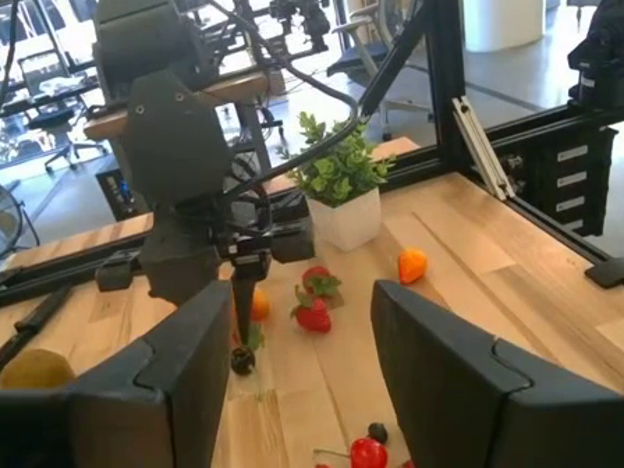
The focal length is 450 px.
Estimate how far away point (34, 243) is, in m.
3.032
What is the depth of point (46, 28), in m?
3.648
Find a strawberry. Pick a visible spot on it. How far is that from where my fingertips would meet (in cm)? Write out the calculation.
Where the fingertips would meet: at (310, 300), depth ≈ 11.0 cm
Strawberry: at (311, 314), depth ≈ 43.2 cm
Ahead = object depth - fingertip depth = 43.2 - 11.0 = 32.2 cm
Right of the fingertips ≈ 3.0 cm
Down from the fingertips ≈ 6.9 cm
Distance = sqrt(ahead^2 + right^2 + down^2) = sqrt(32.2^2 + 3.0^2 + 6.9^2) = 33.1 cm
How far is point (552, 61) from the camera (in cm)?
330.4
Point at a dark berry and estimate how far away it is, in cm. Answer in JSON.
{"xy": [379, 433], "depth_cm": 31.9}
